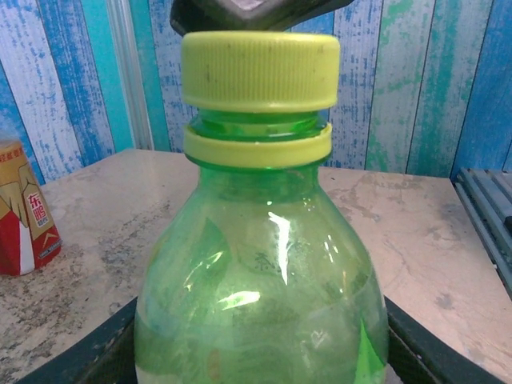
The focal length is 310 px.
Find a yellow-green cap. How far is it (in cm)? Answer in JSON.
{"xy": [257, 72], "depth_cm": 5.9}
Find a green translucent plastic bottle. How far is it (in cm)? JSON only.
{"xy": [260, 294], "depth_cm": 6.5}
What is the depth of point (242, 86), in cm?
6.0
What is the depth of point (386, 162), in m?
0.639
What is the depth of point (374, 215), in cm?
44.0
